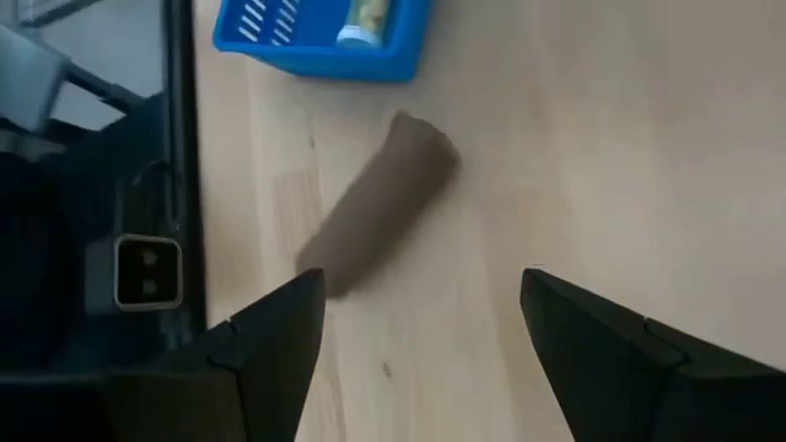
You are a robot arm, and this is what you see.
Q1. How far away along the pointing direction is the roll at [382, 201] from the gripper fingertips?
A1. approx. 119 mm

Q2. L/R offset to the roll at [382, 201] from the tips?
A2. 16 mm to the left

